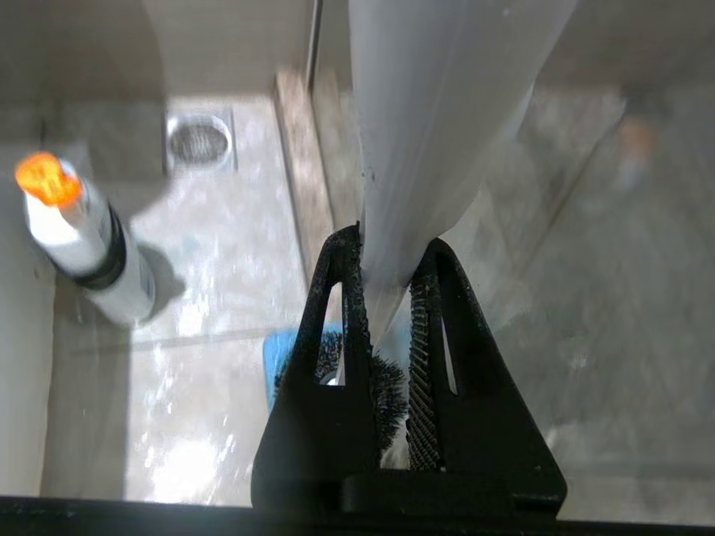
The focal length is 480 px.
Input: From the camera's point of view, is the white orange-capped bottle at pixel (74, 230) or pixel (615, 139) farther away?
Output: pixel (615, 139)
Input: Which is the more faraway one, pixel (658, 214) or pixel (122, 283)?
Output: pixel (658, 214)
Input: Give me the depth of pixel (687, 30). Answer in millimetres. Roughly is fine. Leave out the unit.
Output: 753
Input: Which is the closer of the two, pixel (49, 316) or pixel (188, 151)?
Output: pixel (49, 316)
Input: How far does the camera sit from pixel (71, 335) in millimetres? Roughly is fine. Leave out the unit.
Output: 554
